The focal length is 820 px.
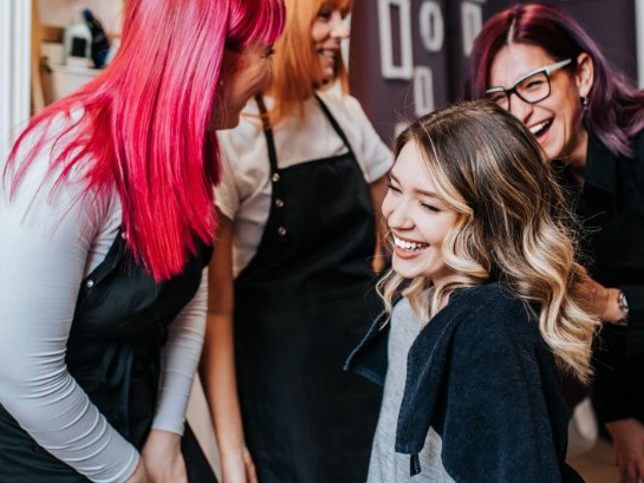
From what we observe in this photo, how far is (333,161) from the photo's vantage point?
1.85 meters

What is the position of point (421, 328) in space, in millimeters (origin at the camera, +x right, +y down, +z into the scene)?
(167, 147, 1384)

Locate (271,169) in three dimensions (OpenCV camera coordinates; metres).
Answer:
(-0.10, -0.15, 1.70)

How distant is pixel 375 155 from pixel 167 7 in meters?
0.95

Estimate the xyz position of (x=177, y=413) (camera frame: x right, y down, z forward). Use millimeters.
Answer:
(-251, 301, 1458)

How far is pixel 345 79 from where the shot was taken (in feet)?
6.57

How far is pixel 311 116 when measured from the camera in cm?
185

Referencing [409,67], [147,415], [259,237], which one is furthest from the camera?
[409,67]

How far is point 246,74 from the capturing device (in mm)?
1346

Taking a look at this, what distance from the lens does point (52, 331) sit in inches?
45.9

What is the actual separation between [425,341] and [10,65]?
1056mm

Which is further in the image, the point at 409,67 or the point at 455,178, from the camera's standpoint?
the point at 409,67

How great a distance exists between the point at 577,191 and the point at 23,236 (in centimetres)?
108

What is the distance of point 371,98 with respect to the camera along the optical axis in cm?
314

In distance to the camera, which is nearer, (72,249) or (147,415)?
(72,249)

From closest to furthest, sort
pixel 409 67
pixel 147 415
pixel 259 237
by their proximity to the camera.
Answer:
pixel 147 415
pixel 259 237
pixel 409 67

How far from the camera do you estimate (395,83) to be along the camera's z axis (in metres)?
3.32

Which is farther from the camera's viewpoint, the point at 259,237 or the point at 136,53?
the point at 259,237

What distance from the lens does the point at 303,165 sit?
1.76 meters

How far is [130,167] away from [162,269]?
0.54 feet

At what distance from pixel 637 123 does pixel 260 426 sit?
3.23 feet

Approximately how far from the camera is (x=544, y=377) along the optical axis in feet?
3.91

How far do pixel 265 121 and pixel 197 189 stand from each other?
0.50 m
